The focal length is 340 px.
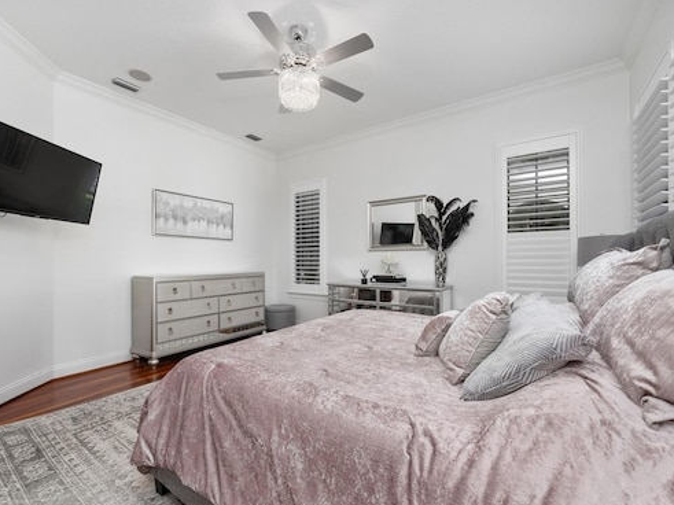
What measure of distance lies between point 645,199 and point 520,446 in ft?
9.50

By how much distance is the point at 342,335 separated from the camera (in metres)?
2.01

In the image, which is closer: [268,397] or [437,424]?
[437,424]

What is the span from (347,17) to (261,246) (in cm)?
355

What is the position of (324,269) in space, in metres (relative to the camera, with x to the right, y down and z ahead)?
(-0.20, 0.26, 5.04)

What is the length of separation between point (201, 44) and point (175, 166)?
180 cm

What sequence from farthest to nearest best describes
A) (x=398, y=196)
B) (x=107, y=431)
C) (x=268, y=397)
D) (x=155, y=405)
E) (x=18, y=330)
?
(x=398, y=196) → (x=18, y=330) → (x=107, y=431) → (x=155, y=405) → (x=268, y=397)

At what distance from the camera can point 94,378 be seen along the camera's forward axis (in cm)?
312

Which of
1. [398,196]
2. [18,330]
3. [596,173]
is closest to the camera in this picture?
[18,330]

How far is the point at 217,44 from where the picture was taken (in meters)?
2.75

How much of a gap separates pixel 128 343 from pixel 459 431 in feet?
12.8

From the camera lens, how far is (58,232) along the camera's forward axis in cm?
314

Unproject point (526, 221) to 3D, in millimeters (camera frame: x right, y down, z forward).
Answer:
(1935, -313, 3550)

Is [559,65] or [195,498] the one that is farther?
[559,65]

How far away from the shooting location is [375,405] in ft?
3.30

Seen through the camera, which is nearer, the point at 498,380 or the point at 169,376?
the point at 498,380

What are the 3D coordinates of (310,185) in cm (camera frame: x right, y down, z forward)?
(-41, -102, 519)

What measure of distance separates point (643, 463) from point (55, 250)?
4.12 m

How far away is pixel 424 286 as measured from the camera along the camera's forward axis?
13.4 ft

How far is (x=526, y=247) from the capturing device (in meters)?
3.54

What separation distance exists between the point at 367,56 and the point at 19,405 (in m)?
3.98

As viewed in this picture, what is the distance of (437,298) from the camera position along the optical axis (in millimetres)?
3730

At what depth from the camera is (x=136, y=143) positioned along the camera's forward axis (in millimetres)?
3782
